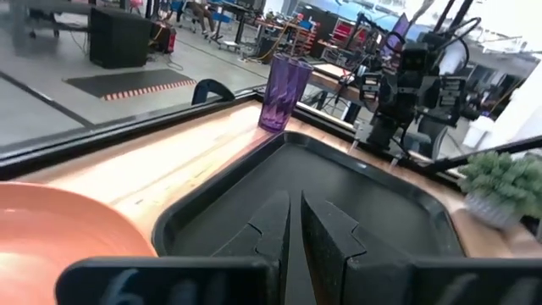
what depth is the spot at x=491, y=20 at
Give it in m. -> 3.79 m
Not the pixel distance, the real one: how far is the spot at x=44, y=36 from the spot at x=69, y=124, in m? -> 2.15 m
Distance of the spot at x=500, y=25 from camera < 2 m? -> No
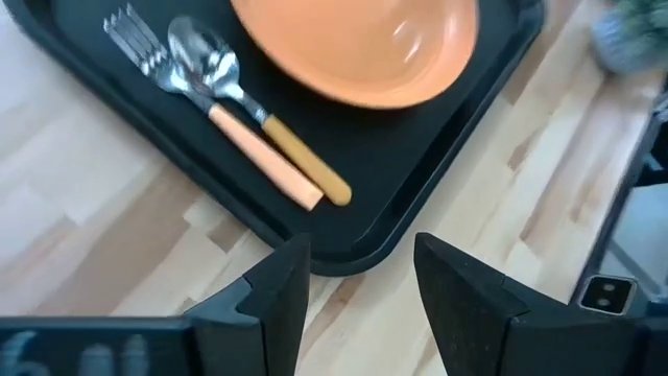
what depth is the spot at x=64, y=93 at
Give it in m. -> 0.24 m
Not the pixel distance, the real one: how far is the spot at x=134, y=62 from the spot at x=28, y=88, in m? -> 0.07 m
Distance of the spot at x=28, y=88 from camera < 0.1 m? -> No
